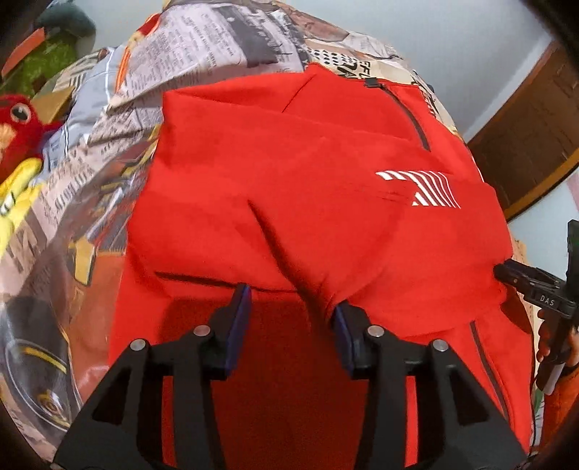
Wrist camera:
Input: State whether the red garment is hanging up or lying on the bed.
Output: The red garment is lying on the bed.
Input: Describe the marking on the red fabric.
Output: A row of slanted white stripes
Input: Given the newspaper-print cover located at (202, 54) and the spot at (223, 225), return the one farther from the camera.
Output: The newspaper-print cover located at (202, 54).
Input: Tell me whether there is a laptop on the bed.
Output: No, there is no laptop on the bed.
